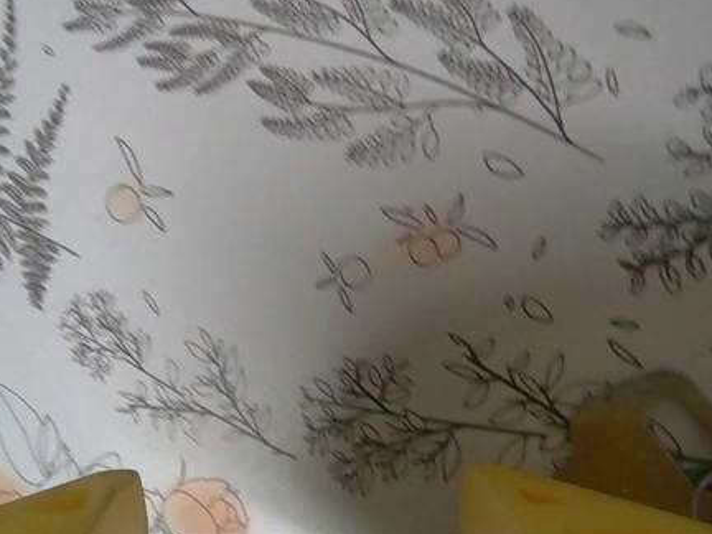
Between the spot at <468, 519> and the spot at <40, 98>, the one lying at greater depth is the spot at <40, 98>.
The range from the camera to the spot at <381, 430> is 4.5 inches.
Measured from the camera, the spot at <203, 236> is 4.9 inches away.
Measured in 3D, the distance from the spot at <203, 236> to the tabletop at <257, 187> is 0.6 inches.
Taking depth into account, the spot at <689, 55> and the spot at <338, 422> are 3.2 inches apart.
